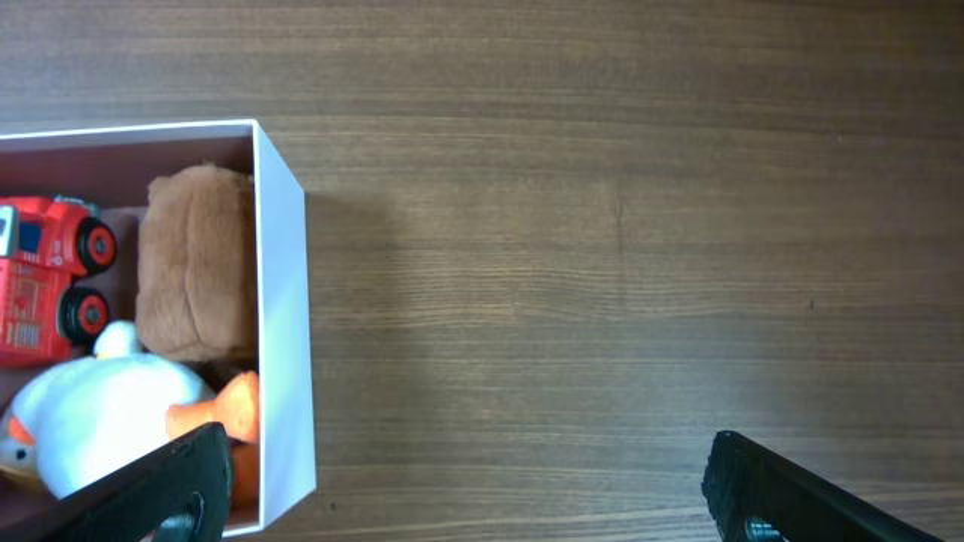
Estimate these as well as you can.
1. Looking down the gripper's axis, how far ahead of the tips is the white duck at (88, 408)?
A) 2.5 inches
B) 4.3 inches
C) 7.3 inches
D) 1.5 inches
B
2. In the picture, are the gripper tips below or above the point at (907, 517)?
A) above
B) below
A
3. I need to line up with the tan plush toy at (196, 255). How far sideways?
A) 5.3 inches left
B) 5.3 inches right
A
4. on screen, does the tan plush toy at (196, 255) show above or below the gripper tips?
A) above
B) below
A
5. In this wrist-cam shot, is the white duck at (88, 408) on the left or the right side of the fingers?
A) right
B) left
B
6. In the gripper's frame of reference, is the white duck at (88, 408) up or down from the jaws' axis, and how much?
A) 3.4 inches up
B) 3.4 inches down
B
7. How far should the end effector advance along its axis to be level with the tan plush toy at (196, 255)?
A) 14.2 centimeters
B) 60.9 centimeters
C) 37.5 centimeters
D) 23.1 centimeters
A
